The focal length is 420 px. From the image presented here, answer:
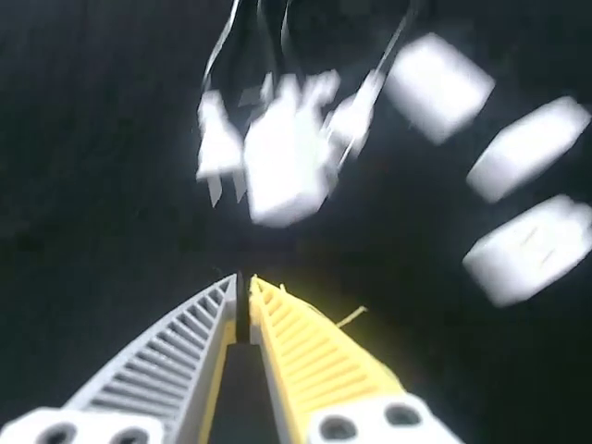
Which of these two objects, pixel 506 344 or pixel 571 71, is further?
pixel 571 71

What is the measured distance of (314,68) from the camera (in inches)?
8.77

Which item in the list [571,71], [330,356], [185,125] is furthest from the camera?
[571,71]

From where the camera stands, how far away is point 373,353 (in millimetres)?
179

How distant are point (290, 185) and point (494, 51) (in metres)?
0.152

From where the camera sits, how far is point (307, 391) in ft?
0.253

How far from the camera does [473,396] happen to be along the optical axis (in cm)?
17.6

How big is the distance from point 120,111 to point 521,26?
22.9cm

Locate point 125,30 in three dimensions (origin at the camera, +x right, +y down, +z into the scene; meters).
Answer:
(-0.086, -0.099, 0.226)

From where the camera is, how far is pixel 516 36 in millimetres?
241

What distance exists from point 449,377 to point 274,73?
166 mm

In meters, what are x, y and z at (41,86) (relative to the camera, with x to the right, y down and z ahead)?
(-0.123, -0.065, 0.213)

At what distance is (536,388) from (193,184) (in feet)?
0.573

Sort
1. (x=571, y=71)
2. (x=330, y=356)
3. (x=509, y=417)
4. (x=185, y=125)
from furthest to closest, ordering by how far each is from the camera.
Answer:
(x=571, y=71)
(x=185, y=125)
(x=509, y=417)
(x=330, y=356)

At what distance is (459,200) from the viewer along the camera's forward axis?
0.204 meters

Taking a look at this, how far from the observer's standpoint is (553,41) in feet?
0.793

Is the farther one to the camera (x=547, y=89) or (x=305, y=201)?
(x=547, y=89)

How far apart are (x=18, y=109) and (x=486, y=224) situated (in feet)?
0.768

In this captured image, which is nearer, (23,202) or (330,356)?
(330,356)

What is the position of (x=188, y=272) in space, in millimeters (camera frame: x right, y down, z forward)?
(-43, 25, 186)

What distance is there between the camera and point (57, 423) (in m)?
0.065

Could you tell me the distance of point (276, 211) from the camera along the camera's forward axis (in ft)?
0.613

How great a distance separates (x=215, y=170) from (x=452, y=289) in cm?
12.2
